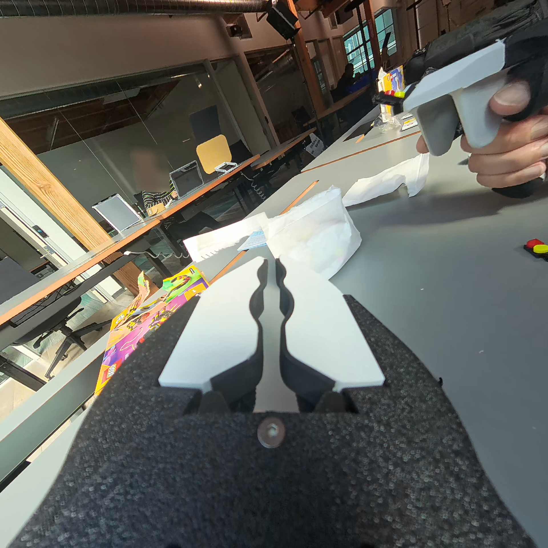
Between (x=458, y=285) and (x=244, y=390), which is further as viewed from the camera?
(x=458, y=285)

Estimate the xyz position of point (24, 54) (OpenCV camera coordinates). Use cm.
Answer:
(-281.6, -247.1, 259.4)

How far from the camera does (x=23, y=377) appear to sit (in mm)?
1348

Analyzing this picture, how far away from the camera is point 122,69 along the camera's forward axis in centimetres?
331.7

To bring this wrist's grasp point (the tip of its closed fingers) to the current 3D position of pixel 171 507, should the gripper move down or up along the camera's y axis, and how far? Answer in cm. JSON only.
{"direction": "down", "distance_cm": 5.0}

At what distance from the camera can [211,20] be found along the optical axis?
4.336 meters

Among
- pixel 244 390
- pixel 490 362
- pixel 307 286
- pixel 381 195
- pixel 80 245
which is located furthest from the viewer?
pixel 80 245

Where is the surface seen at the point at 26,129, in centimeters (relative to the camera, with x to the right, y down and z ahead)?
(-292.9, -171.4, 272.0)

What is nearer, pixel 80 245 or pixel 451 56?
pixel 451 56

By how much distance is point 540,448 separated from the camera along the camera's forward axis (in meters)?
0.103

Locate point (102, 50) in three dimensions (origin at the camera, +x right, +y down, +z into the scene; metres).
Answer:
(-2.344, -3.044, 3.134)

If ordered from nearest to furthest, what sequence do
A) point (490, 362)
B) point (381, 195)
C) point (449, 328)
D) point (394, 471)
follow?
point (394, 471), point (490, 362), point (449, 328), point (381, 195)

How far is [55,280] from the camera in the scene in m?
1.243

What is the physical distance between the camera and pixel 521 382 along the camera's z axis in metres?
0.123

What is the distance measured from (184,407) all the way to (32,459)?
357 millimetres

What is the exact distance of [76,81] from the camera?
9.675ft

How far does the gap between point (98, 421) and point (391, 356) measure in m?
0.080

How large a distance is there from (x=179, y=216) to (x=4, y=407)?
2.328m

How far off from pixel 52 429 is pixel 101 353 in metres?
0.120

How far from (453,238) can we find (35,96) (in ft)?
14.610

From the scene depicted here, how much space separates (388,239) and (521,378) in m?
0.183

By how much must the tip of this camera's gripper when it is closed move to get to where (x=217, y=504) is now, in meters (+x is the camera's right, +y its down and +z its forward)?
(-0.010, 0.049, -0.104)

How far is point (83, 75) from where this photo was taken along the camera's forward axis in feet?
9.834

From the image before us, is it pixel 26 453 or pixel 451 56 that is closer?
pixel 26 453

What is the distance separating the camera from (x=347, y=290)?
9.39 inches

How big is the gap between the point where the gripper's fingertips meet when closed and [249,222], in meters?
0.117

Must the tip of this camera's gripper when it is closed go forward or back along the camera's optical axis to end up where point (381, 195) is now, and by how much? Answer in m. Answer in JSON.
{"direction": "forward", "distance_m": 0.211}
